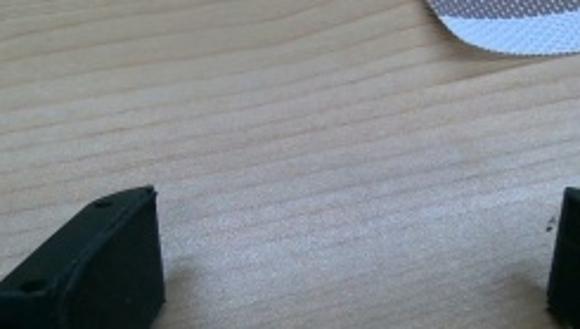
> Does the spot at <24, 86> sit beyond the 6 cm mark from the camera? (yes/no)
yes
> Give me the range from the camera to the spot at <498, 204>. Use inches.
4.4
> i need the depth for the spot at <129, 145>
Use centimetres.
12.1
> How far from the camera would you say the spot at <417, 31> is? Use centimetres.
13.8
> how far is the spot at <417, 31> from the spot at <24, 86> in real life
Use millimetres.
102
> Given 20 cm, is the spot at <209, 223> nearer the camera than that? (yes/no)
yes
